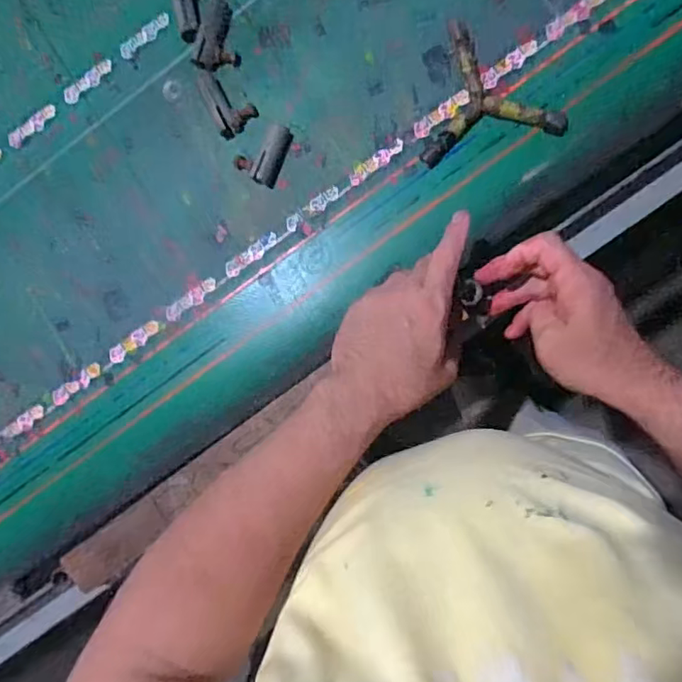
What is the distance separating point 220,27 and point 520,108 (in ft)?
1.01

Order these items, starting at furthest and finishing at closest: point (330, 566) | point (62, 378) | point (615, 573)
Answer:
point (62, 378) > point (330, 566) > point (615, 573)

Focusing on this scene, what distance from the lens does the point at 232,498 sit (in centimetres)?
37.9

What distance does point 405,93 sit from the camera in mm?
549

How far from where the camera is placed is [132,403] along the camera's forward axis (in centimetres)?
59.4

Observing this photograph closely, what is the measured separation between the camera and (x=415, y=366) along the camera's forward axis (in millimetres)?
437

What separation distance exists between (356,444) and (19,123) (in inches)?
20.45

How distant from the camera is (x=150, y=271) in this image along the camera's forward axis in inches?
22.85

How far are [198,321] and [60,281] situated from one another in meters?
0.16

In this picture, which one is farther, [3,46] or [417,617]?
[3,46]

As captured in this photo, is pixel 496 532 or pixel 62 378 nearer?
pixel 496 532

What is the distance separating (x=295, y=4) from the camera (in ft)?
1.86

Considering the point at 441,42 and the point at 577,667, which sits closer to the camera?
the point at 577,667

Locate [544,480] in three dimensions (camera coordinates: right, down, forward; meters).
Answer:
(0.123, 0.084, 0.340)

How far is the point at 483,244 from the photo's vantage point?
54.9 cm

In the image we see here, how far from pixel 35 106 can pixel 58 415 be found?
336 mm

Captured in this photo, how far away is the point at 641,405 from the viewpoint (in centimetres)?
41.0

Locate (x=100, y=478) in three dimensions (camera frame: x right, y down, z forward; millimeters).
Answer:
(-261, 149, 609)

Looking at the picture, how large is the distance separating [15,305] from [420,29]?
502 millimetres

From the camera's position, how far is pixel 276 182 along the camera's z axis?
0.56m

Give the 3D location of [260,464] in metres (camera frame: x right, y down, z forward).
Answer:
(-0.056, 0.086, 0.393)

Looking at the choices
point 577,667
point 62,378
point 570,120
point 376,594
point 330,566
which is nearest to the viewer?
point 577,667

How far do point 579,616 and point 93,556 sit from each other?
0.44 m
